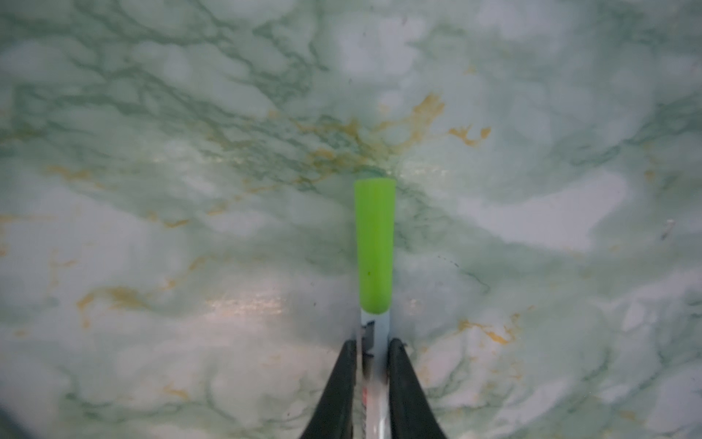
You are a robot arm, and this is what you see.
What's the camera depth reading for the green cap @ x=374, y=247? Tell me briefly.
The z-distance from the camera to the green cap @ x=374, y=247 is 7.5 centimeters.
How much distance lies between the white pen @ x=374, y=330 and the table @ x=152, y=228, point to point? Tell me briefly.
The actual distance between the white pen @ x=374, y=330 and the table @ x=152, y=228 is close to 7.9 centimeters.
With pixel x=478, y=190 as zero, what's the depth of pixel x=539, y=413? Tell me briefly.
The front-to-back separation from pixel x=478, y=190 back to pixel x=539, y=413 is 3.4 centimeters.
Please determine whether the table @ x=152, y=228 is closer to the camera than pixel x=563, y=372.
Yes.
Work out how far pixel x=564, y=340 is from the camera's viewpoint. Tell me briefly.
Measured from the camera, pixel x=564, y=340 is 10.9 centimeters away.
